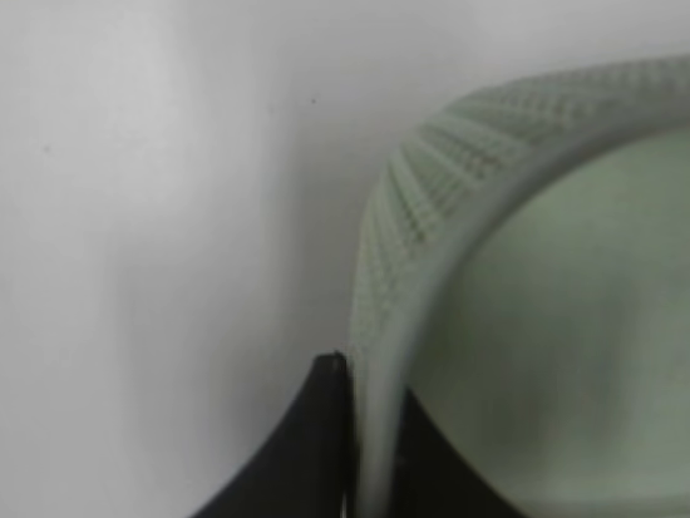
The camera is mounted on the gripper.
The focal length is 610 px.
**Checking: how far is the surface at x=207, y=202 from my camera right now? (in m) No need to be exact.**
Maybe 0.19 m.

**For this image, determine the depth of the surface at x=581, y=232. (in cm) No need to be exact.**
Its depth is about 16 cm.

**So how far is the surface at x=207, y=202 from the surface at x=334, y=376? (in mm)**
Estimated: 96 mm.

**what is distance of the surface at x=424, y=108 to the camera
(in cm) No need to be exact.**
Around 18 cm.

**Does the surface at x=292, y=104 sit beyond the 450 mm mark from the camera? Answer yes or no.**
No.

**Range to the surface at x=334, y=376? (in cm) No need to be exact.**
Looks like 11 cm.

